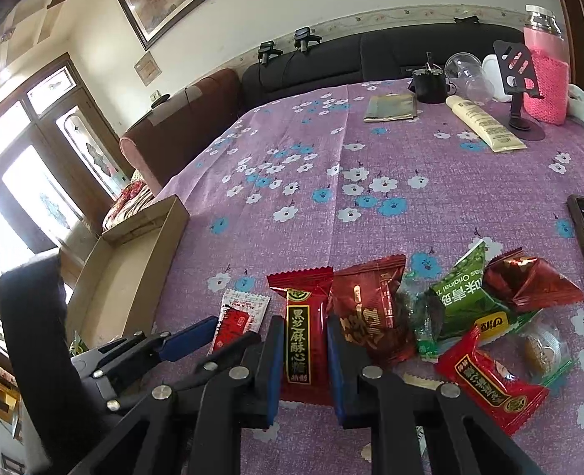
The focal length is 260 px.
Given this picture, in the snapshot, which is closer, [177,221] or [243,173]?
[177,221]

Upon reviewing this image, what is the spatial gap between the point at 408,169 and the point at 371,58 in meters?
1.195

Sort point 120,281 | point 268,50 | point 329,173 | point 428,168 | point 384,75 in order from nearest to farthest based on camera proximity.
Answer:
1. point 428,168
2. point 329,173
3. point 120,281
4. point 384,75
5. point 268,50

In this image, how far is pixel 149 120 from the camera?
1.125 metres

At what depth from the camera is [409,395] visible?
59 millimetres

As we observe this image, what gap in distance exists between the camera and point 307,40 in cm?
116.7

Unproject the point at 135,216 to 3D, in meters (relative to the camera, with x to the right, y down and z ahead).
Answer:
(-0.249, -0.037, 0.352)

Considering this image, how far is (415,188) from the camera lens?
216 mm

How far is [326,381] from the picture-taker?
0.095 meters

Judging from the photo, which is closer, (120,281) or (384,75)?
(120,281)

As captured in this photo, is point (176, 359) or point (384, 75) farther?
point (384, 75)

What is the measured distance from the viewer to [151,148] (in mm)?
1167

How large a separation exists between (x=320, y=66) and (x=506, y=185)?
4.387 feet

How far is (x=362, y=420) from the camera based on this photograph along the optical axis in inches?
2.34

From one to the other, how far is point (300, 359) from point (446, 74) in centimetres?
46.3

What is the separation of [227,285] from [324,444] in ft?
0.515

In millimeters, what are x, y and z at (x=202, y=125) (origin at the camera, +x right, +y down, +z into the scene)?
(-558, -694, 1406)

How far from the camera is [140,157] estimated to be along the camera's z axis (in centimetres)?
114.2

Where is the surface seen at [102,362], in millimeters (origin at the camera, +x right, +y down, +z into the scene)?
(-127, 79, 119)

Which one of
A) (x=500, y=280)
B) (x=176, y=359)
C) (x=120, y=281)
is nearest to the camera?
(x=500, y=280)

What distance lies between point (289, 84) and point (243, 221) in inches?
52.90

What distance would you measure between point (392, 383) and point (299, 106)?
1.867ft

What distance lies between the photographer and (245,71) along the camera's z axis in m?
1.446
